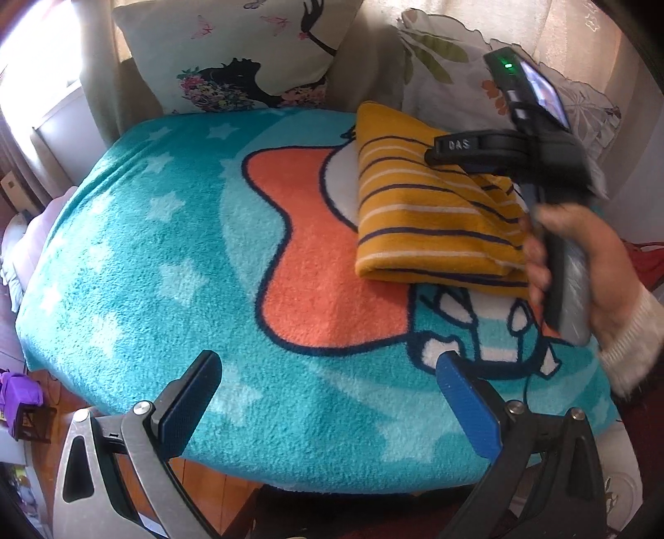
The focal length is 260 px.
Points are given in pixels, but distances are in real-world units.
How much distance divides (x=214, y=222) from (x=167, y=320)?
0.116 m

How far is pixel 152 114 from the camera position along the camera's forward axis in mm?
375

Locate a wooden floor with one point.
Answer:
(216, 485)

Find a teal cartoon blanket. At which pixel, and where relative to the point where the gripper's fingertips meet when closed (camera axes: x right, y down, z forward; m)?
(166, 257), offset (-0.172, -0.056, 0.099)

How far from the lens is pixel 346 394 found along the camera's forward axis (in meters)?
0.183

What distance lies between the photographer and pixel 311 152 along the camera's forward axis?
315mm

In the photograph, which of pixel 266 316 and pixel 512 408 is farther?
pixel 266 316

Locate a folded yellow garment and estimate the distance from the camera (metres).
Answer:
(428,207), 0.203 metres

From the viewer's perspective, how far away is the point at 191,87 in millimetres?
284

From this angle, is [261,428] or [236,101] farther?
[236,101]

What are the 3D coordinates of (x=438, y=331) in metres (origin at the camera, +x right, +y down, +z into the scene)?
(0.099, 0.048, 0.213)

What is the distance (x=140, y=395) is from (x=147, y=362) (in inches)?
1.29

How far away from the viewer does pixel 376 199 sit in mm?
217

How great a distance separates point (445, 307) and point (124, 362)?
0.317 metres

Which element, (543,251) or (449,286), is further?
(449,286)

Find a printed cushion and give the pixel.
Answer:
[233, 54]

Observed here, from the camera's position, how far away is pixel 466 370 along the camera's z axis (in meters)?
0.088

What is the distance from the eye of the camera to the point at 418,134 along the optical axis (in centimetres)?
25.5

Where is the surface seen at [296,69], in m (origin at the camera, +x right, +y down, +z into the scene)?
(-0.050, -0.313, 0.285)

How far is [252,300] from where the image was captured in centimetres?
21.6

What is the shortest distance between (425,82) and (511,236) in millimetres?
297
